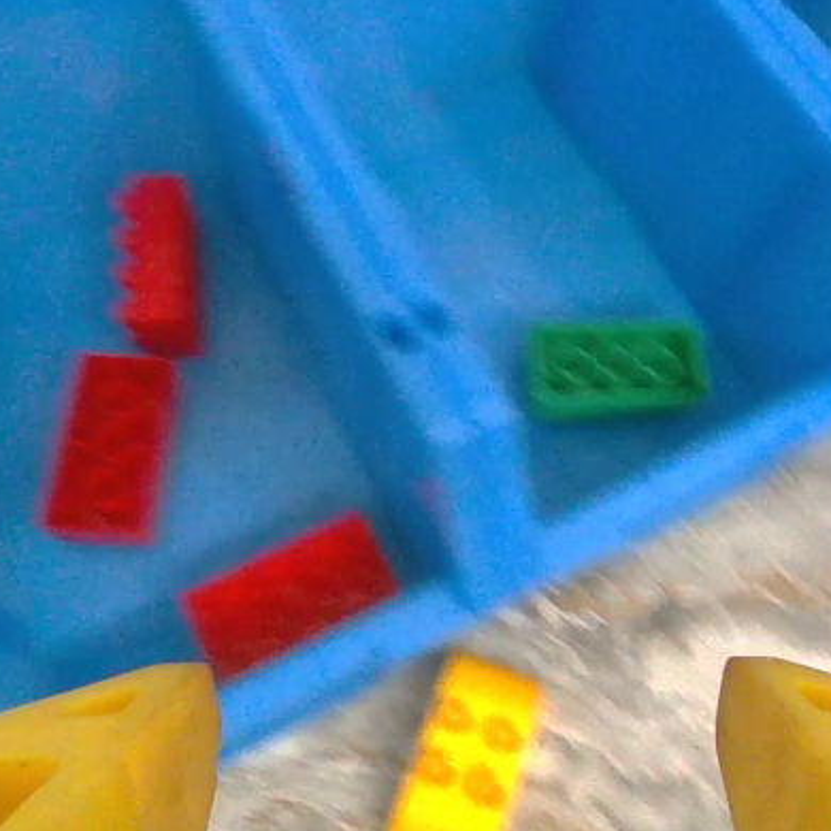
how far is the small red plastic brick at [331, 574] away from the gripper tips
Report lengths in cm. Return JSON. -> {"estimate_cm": 18.7}
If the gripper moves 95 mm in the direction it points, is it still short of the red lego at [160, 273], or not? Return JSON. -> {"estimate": true}
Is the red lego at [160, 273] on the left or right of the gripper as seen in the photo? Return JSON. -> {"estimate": "left"}
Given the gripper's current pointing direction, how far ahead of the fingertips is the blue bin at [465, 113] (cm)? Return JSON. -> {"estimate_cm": 33.0}
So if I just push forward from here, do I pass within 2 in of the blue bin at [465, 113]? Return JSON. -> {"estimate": true}
